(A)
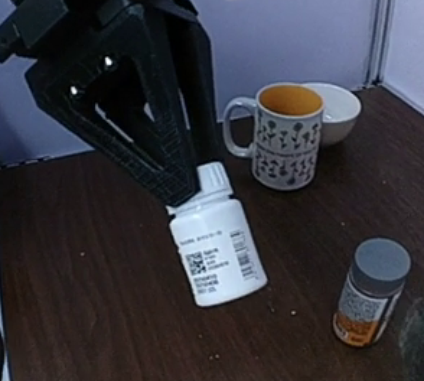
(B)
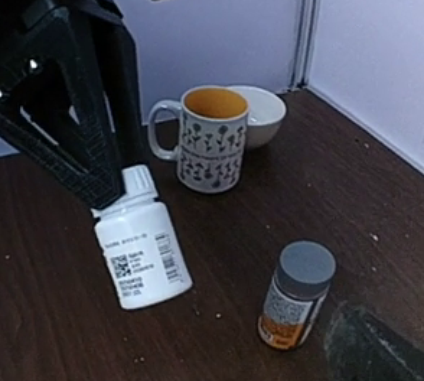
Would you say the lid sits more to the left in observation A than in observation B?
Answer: no
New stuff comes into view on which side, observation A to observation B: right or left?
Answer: right
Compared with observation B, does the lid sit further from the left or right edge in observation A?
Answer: left
